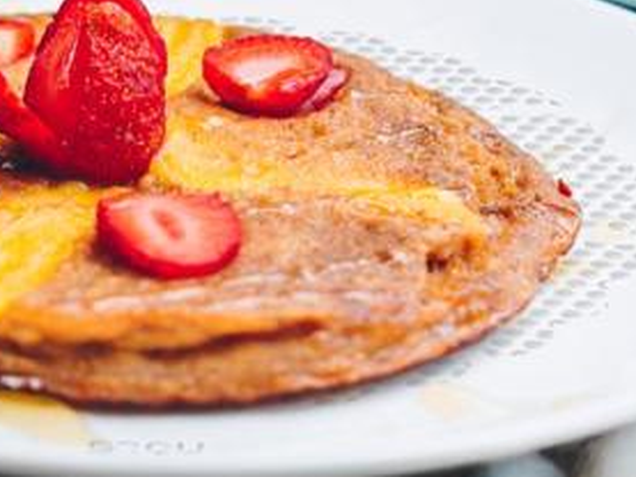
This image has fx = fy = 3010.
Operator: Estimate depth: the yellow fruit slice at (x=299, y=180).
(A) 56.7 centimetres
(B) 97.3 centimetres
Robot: A
